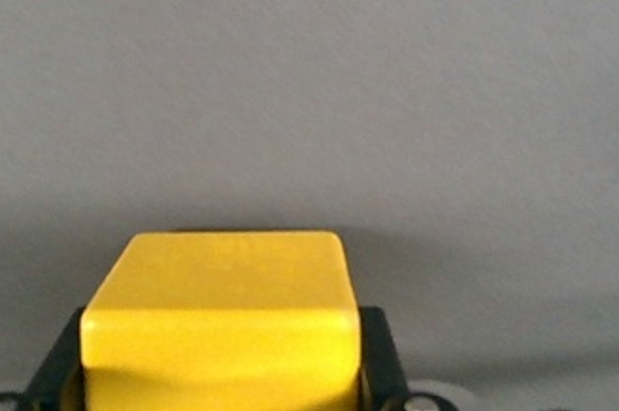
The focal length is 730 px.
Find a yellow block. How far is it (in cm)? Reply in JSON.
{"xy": [221, 338], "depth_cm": 13.0}
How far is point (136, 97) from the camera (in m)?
0.182
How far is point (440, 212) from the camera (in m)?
0.184
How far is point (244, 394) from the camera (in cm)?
13.1
